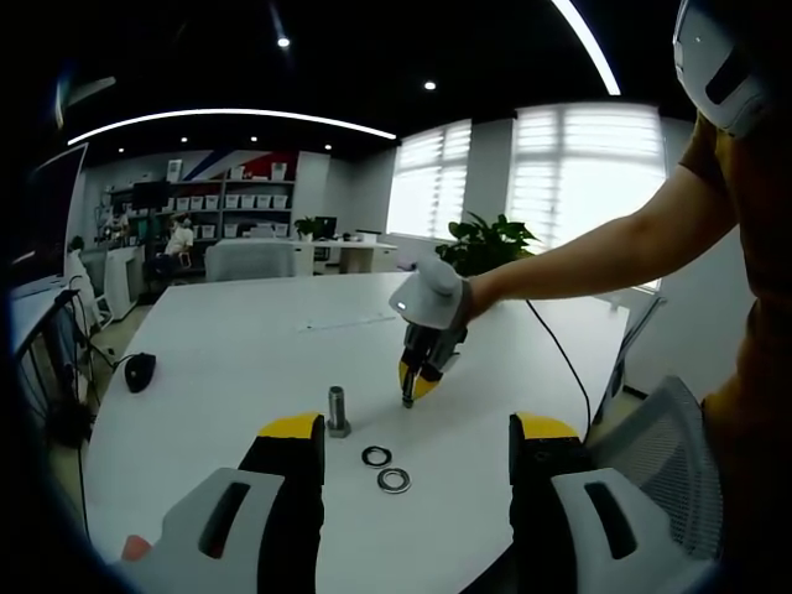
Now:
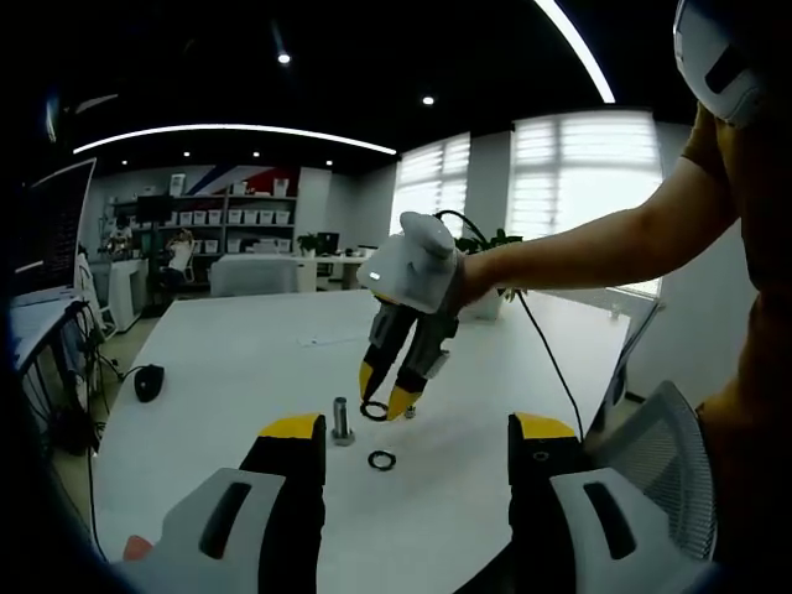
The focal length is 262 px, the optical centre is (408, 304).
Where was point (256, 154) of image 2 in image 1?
[254, 138]
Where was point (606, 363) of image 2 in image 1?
[607, 355]
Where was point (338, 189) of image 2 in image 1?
[336, 174]
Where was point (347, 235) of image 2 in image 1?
[344, 219]
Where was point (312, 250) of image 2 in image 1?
[309, 234]
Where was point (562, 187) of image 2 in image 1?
[564, 177]
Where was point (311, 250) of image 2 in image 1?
[308, 234]
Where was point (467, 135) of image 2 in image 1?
[468, 122]
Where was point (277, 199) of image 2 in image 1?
[275, 184]
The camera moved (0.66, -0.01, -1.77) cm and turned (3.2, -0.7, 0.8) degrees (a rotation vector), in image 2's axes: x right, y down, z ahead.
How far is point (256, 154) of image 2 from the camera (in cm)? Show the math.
Match in image 1: (254, 138)
Lens distortion: too large to triangulate
Estimated depth ≈ 375.3 cm
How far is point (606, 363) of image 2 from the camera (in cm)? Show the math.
Match in image 1: (607, 355)
Lens distortion: too large to triangulate
Estimated depth ≈ 64.2 cm
